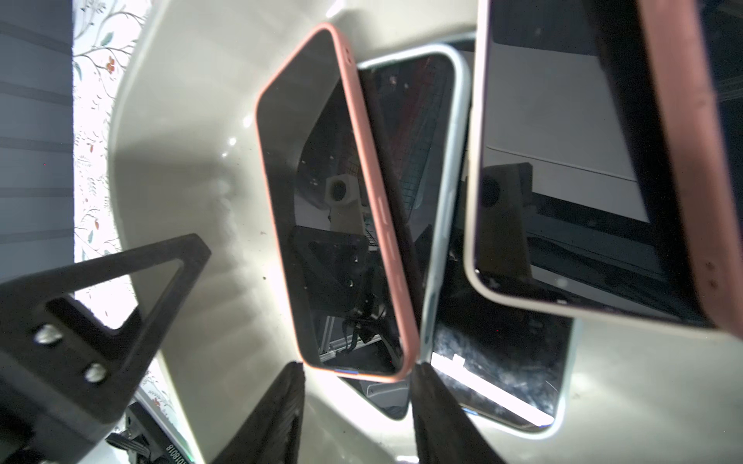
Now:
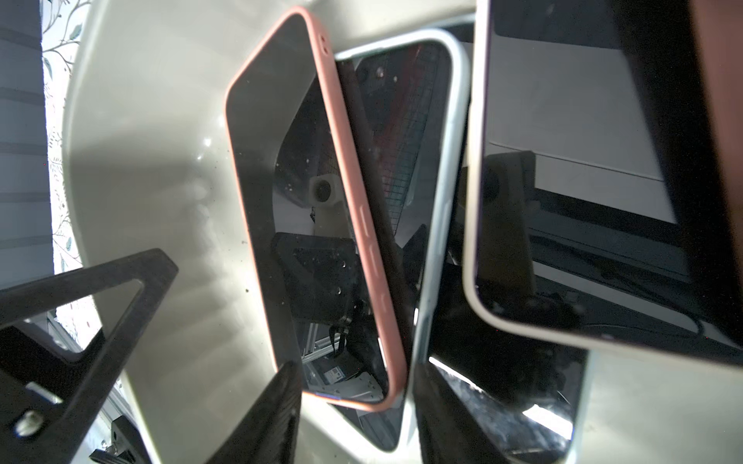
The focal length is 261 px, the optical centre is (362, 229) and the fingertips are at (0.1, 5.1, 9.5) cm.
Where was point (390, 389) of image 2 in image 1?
[405, 360]
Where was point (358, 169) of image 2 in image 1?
[377, 164]
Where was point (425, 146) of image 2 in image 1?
[434, 149]
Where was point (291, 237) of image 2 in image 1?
[309, 231]
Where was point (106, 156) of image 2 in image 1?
[147, 152]
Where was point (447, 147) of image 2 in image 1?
[451, 143]
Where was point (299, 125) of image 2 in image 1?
[320, 128]
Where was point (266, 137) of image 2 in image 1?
[291, 138]
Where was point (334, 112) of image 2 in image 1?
[356, 114]
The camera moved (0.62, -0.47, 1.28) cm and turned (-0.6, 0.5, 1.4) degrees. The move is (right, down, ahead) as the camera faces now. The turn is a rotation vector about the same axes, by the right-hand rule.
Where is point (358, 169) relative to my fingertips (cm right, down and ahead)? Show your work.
In image 1: (377, 164)
Lens distortion: small
Corrected for the turn = (377, 164) rotated by (0.6, -0.5, -1.4) degrees = (373, 161)
Disparity in x = 373 - 358 = 15 px
Pixels from centre = 373 - 362 = 11 px
Depth = (focal length · move right - pixels from centre · move ahead) / disparity = (261 · 0.62 - 11 · 1.28) / 15 = (161.82 - 14.08) / 15 = 147.74 / 15 = 9.8 cm
Right of the camera ≈ -0.2 cm
Down from the camera ≈ -2.1 cm
Offset = (right, down, depth) - fingertips = (-0.2, -2.1, 9.8) - (0.1, 5.1, 9.5) = (-0.3, -7.2, 0.3) cm
If I closed now, would that point be between the fingertips? no
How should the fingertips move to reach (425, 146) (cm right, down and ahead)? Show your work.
In image 1: (434, 149)
Lens distortion: small
Corrected for the turn = (434, 149) rotated by (0.6, -0.5, -1.4) degrees = (430, 144)
Disparity in x = 430 - 425 = 5 px, too small to triangulate
Estimated depth ≈ 9.2 cm
Right of the camera ≈ 2.2 cm
Down from the camera ≈ -2.7 cm
Offset = (right, down, depth) - fingertips = (2.2, -2.7, 9.2) - (0.1, 5.1, 9.5) = (2.1, -7.8, -0.3) cm
If I closed now, would that point be between the fingertips? no
